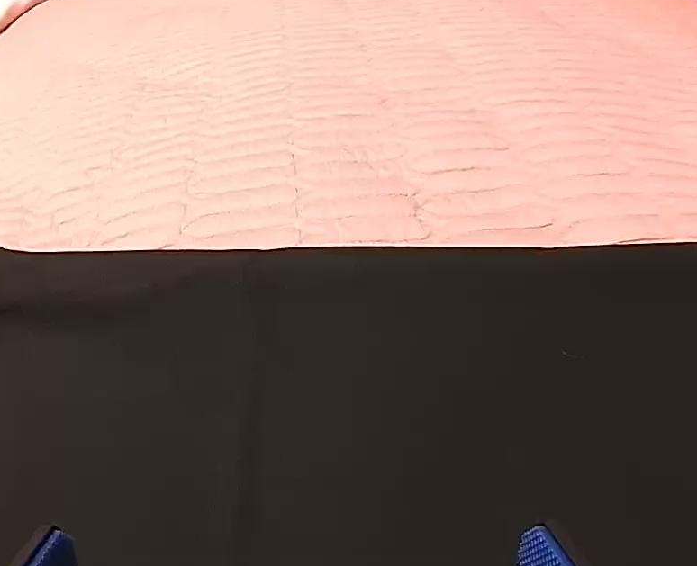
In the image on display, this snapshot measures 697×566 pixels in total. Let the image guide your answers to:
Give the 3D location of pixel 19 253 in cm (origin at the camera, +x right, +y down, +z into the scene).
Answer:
(-19.7, -2.5, 29.9)

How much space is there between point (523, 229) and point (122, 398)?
21.3 centimetres

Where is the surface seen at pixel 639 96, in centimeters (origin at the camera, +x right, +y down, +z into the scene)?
(23.3, -15.8, 39.2)

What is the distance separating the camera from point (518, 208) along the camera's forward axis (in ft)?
0.99

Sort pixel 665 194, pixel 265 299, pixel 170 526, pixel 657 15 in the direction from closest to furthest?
pixel 170 526
pixel 265 299
pixel 665 194
pixel 657 15

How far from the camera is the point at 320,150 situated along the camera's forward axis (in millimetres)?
358

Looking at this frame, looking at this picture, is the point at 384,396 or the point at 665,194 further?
the point at 665,194

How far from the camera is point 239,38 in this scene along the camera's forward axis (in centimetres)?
53.2

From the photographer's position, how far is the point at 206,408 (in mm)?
199

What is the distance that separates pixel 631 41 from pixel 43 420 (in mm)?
573

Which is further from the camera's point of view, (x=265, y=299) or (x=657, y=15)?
(x=657, y=15)

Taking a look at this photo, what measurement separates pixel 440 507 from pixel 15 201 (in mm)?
384

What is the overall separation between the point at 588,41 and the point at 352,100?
0.832 ft

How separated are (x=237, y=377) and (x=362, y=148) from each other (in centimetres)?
20.0

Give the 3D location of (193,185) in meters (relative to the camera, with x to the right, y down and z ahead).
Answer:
(-0.098, -0.065, 0.350)

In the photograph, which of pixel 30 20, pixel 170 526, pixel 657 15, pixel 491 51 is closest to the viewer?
pixel 170 526

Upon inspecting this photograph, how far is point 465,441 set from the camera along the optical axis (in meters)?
0.18

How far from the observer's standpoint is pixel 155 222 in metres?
0.33

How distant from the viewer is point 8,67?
655 millimetres

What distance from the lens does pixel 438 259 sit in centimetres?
23.5

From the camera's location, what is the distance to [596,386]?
7.27 inches

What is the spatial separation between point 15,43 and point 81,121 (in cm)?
49.5

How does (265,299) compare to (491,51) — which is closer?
(265,299)
